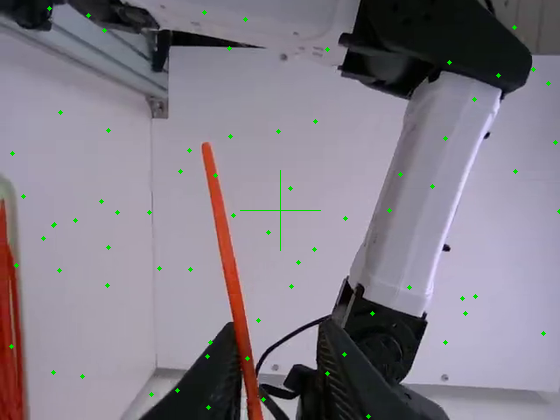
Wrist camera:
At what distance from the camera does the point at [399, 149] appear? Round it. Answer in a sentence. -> It's roughly 11 inches from the lens.
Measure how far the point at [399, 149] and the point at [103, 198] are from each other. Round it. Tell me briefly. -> About 20 inches.
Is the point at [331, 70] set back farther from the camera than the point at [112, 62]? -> yes
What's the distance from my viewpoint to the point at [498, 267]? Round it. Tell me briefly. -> About 31 inches.
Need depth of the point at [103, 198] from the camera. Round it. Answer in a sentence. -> It's 23 inches away.
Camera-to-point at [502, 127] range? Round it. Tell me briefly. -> Estimated at 30 inches.
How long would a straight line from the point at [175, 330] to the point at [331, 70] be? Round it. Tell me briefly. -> Roughly 28 inches.
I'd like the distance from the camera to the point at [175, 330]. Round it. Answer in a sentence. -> The depth is 33 inches.
